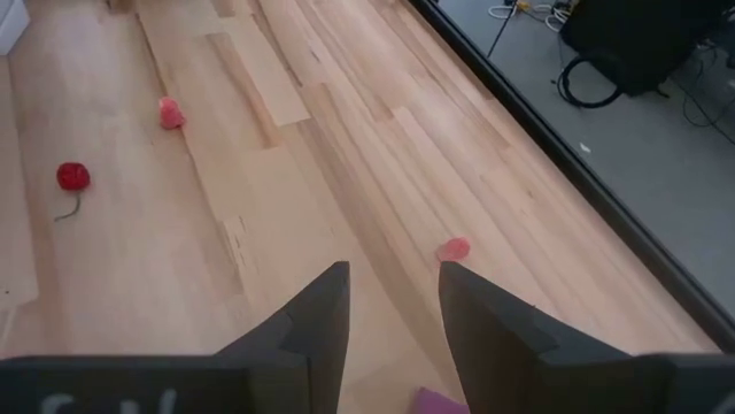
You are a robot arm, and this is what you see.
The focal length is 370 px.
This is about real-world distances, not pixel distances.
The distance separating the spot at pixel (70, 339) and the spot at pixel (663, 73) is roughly 101.9 inches.
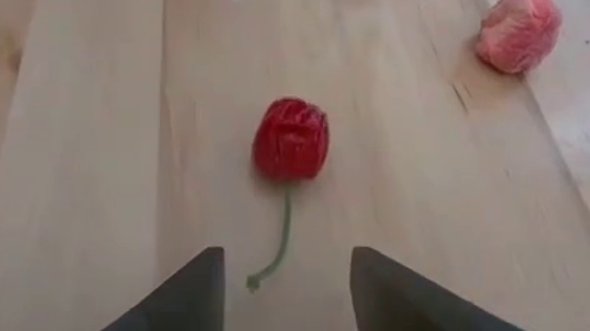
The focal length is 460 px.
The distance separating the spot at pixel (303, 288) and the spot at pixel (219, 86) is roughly 2.9 inches.
